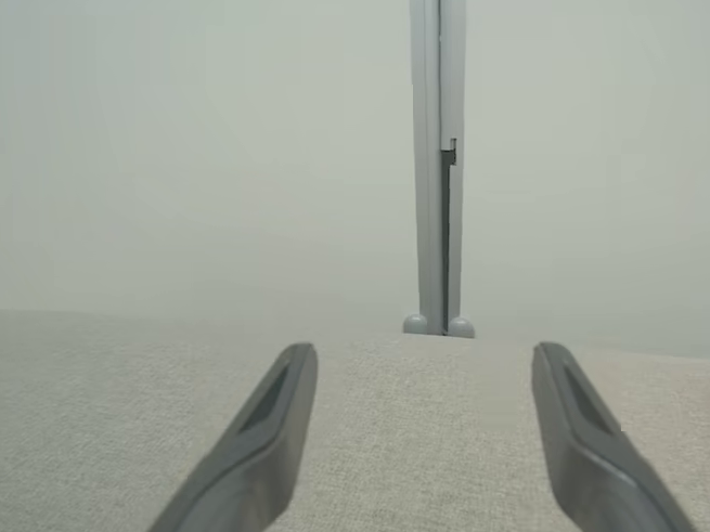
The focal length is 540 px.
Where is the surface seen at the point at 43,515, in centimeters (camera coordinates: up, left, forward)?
(-12.9, 15.9, 28.1)

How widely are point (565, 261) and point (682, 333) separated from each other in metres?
0.192

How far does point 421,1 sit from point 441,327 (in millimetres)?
449

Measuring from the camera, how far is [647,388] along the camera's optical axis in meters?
0.356

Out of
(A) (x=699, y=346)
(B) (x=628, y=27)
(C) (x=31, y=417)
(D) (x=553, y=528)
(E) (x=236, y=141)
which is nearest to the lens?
(D) (x=553, y=528)

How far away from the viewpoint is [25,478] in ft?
1.018

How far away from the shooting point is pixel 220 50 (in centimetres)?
78.6

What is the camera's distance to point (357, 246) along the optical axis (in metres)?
0.816

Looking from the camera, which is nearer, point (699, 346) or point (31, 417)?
point (31, 417)

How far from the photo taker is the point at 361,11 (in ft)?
2.335

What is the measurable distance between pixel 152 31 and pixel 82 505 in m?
0.704

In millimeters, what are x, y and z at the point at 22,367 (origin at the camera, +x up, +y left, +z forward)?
(-83, 266, 454)

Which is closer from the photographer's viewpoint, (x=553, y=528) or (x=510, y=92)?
(x=553, y=528)

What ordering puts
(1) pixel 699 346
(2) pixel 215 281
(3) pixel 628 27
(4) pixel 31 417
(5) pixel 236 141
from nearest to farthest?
(4) pixel 31 417, (3) pixel 628 27, (1) pixel 699 346, (5) pixel 236 141, (2) pixel 215 281

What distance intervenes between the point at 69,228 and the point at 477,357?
80.2 cm

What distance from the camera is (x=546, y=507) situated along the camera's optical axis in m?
0.250

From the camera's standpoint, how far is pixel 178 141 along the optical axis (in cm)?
85.0

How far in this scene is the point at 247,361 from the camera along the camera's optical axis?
43.5 cm

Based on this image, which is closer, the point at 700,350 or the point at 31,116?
the point at 700,350

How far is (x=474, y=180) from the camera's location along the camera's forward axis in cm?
72.9

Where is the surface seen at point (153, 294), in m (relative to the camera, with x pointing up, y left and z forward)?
(-0.051, 0.342, 0.960)

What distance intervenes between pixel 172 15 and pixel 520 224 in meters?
0.558

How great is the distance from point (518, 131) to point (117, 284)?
0.713m
